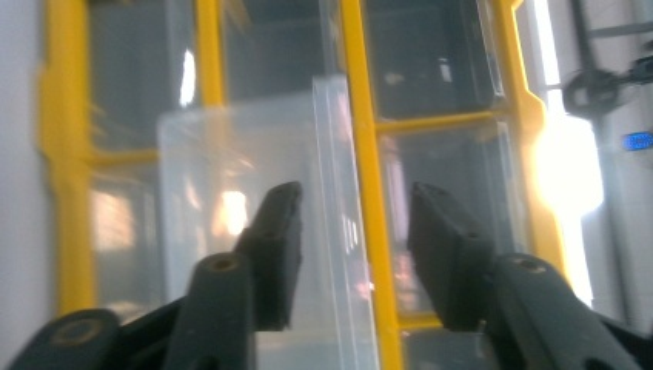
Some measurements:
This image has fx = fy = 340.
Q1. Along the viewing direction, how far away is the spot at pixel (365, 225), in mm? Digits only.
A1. 202

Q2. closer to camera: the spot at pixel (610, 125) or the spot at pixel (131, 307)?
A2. spot at pixel (131, 307)

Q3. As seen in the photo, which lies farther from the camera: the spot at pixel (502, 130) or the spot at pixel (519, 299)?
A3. spot at pixel (502, 130)

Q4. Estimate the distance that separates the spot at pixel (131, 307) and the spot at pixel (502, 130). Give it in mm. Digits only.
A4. 258

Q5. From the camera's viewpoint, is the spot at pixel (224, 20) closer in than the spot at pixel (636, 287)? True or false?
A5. True.

